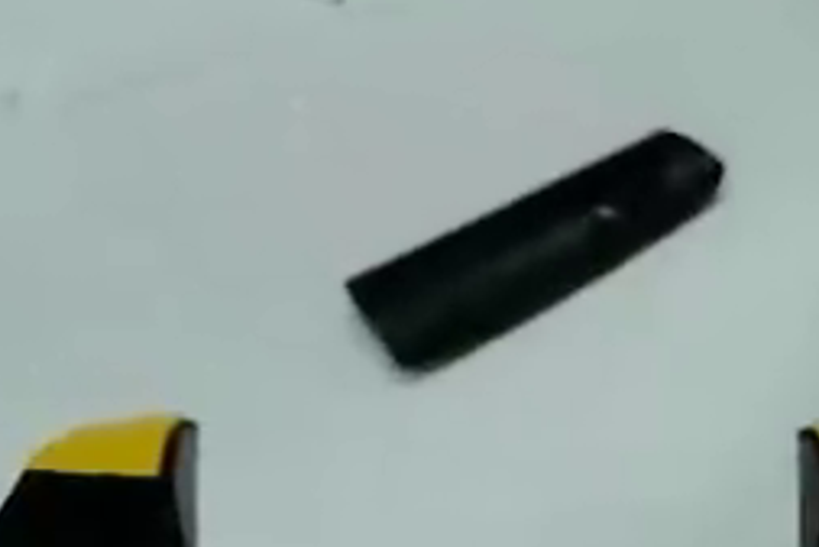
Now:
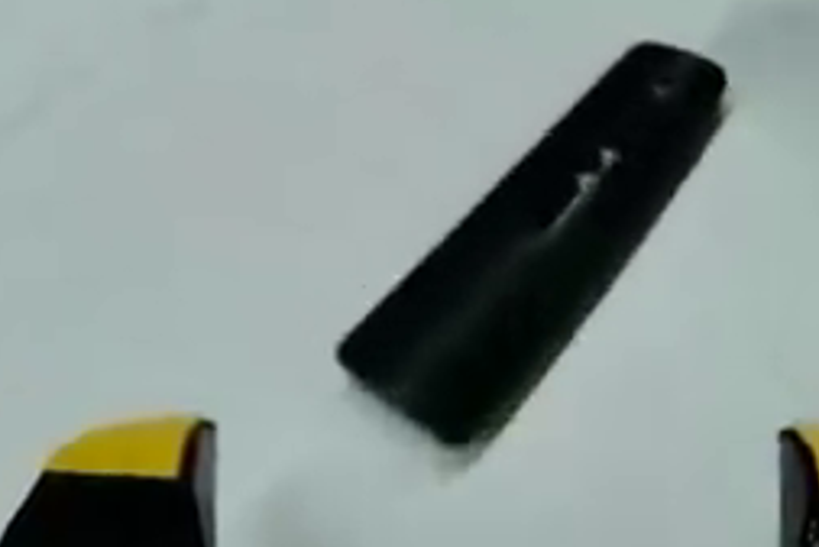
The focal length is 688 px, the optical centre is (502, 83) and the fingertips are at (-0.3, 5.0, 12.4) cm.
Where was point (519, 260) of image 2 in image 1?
[523, 256]
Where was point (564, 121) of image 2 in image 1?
[584, 172]
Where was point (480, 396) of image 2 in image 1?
[449, 337]
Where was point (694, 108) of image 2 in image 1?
[700, 188]
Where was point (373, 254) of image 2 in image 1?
[408, 230]
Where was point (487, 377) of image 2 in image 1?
[463, 326]
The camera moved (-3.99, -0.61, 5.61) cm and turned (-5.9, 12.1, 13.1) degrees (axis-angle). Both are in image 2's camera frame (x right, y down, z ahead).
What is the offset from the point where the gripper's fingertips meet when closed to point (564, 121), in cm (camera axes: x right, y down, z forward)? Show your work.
Same point in image 1: (584, 172)
Lens distortion: small
Without the rotation = (584, 172) rotated by (5.9, -12.1, -13.1) degrees = (449, 97)
Shift in x = 449 - 564 = -115 px
Pixels from centre = 449 - 502 = -53 px
Depth = (focal length * move right - pixels from centre * move ahead) / shift = (688 * (-3.99) - (-53) * 5.61) / (-115) = (-2745.12 - (-297.33)) / (-115) = -2447.79 / (-115) = 21.3 cm
Right of the camera = (x - centre x) * depth / focal length = (564 - 502) * 21.3 / 688 = 1.9 cm
Down from the camera = (y - centre y) * depth / focal length = (121 - 83) * 21.3 / 688 = 1.2 cm
From the fingertips = (right, down, depth) - fingertips = (1.9, 1.2, 21.3) - (-0.3, 5.0, 12.4) = (2.2, -3.8, 8.9) cm
Between the fingers? no
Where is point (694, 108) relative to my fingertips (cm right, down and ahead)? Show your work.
Same point in image 1: (700, 188)
Lens distortion: small
Without the rotation = (700, 188) rotated by (5.9, -12.1, -13.1) degrees = (559, 85)
Shift in x = 559 - 694 = -135 px
Pixels from centre = 559 - 502 = 57 px
Depth = (focal length * move right - pixels from centre * move ahead) / shift = (688 * (-3.99) - 57 * 5.61) / (-135) = (-2745.12 - 319.77) / (-135) = -3064.89 / (-135) = 22.7 cm
Right of the camera: about 6.5 cm
Down from the camera: about 0.8 cm
From the fingertips = (right, down, depth) - fingertips = (6.5, 0.8, 22.7) - (-0.3, 5.0, 12.4) = (6.8, -4.2, 10.3) cm
Between the fingers? no
